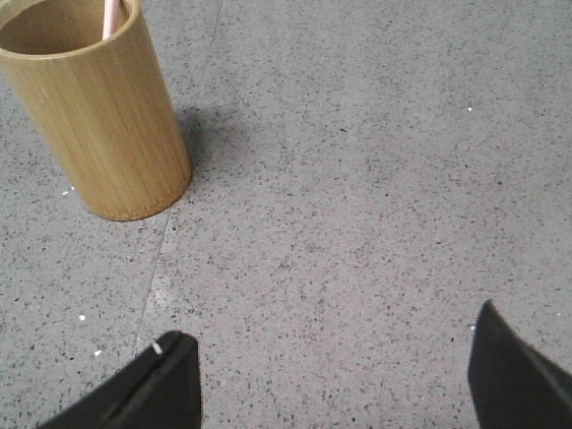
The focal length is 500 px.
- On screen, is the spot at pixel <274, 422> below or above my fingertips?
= below
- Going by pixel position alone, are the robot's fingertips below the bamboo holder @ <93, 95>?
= yes
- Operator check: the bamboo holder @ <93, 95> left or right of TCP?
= left
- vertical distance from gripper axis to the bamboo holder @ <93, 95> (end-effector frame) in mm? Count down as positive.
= -42
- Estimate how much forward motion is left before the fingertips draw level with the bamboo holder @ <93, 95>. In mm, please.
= 177
